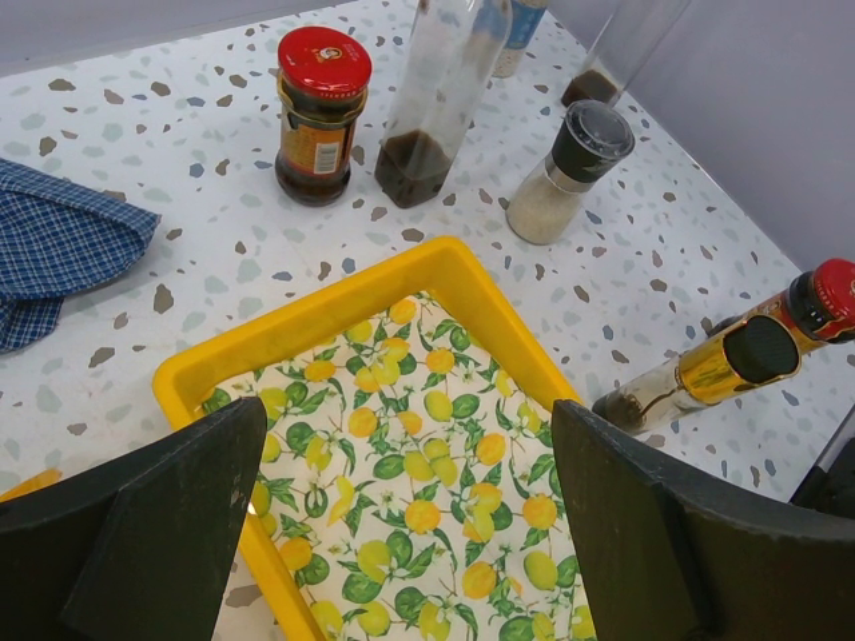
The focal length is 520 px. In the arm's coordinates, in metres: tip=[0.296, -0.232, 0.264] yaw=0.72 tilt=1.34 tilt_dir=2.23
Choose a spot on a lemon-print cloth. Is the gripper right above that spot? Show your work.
Lemon-print cloth: at (408, 501)
Where the gripper would land: (334, 518)
Gap right in the picture ≈ 0.047 m
Gap up in the picture ≈ 0.011 m
Picture right, in the arm's axes = (cos(yaw), sin(yaw)) = (cos(0.72), sin(0.72)) = (0.752, 0.659)
Picture up, in the arm's axes = (-sin(yaw), cos(yaw)) = (-0.659, 0.752)
Move = gap right × picture right + gap up × picture up = 0.047 × (0.752, 0.659) + 0.011 × (-0.659, 0.752) = (0.028, 0.039) m
Target = tip + move = (0.296, -0.232) + (0.028, 0.039) = (0.324, -0.193) m
Length of the move = √(0.028² + 0.039²) = 0.048 m
Lined up (within 0.02 m)? 0.048 ≥ 0.02, so no
